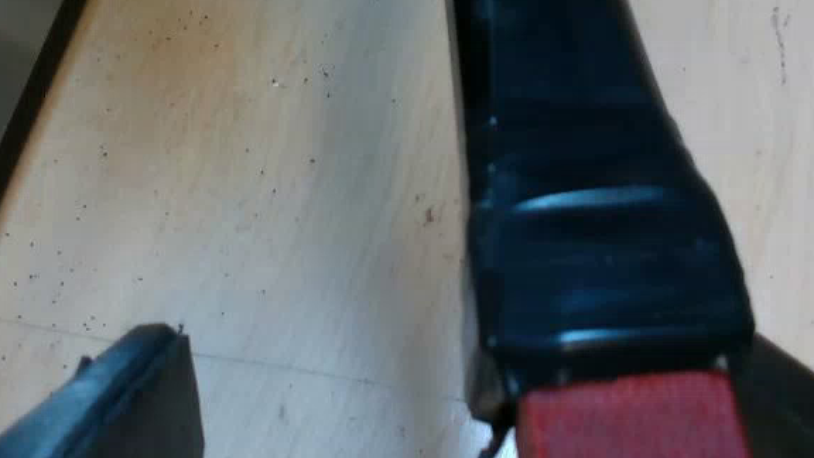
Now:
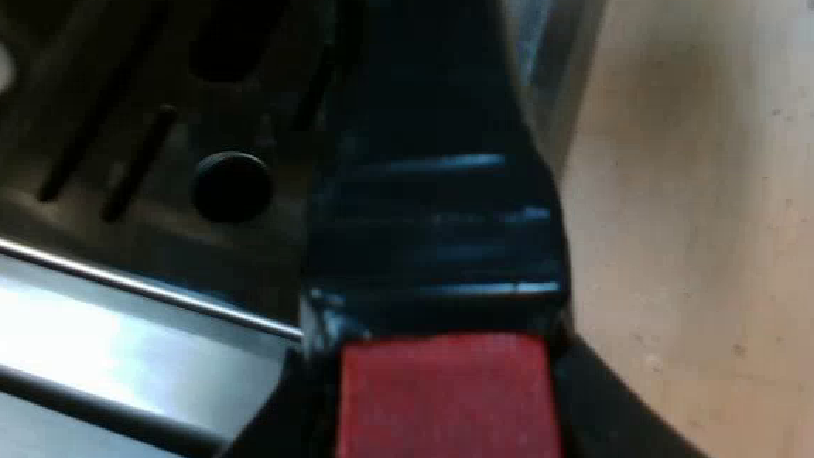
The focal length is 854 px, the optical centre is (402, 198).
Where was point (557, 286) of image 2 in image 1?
on the gripper
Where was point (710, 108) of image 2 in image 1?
[204, 78]
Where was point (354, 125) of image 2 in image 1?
moved
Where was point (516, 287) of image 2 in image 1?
moved
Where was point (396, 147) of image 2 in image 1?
moved
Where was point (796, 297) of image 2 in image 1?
[244, 267]
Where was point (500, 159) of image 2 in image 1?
moved
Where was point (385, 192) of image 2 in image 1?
moved
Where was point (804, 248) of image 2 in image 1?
[263, 216]
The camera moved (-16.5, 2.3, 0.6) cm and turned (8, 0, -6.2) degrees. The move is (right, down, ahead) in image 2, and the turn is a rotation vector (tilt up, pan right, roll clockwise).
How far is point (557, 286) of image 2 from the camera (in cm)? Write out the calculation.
Match in image 1: it moves with the camera, so can't triangulate
Depth: about 8.5 cm
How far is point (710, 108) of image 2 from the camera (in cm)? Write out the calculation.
Match in image 1: (204, 78)
Lens distortion: small
Corrected for the turn = (204, 78) rotated by (-8, 0, 6.2) degrees = (214, 177)
Disparity in x = 214 - 710 = -496 px
Pixels from centre = 214 - 402 = -188 px
Depth = (focal length * move right - pixels from centre * move ahead) / disparity = (854 * (-16.5) - (-188) * 0.6) / (-496) = (-14091 - (-112.8)) / (-496) = -13978.2 / (-496) = 28.2 cm
